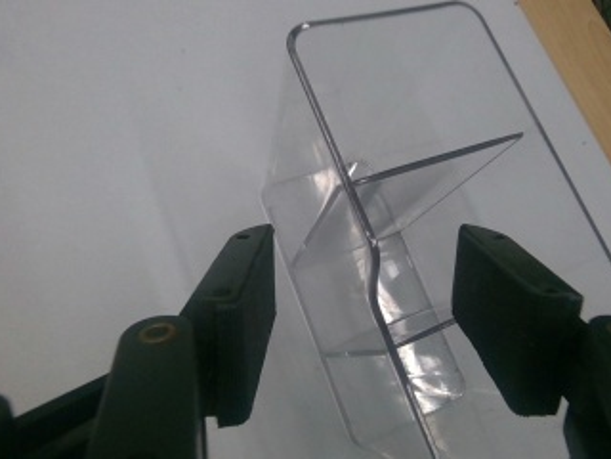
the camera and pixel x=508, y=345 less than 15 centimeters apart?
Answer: yep
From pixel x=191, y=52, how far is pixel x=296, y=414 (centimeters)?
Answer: About 18.2 centimeters, straight-line.
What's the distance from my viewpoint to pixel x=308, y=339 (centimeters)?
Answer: 18.4 centimeters or so.
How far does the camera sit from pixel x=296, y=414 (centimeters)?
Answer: 17.5 centimeters, roughly.
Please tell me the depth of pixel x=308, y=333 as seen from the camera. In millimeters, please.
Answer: 185 millimeters or so.
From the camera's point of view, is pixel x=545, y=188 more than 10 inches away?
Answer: nope
